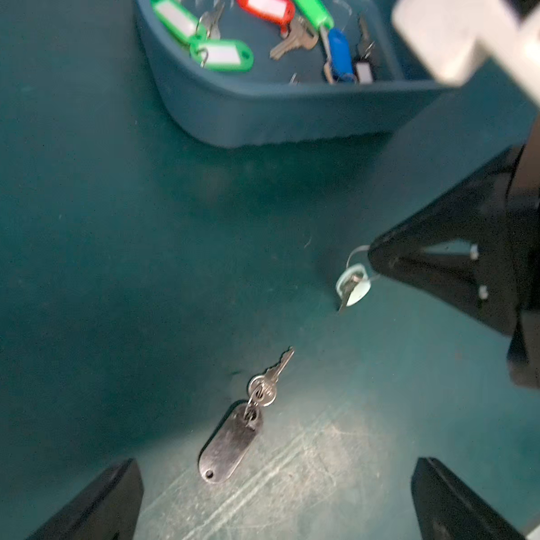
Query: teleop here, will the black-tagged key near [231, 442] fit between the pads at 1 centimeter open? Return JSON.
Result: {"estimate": false}
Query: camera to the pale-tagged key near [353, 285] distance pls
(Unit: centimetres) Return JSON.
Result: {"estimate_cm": 21.1}
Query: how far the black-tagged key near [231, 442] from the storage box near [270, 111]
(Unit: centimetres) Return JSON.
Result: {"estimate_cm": 18.2}
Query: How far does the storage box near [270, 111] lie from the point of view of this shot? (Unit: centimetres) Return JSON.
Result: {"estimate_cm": 17.1}
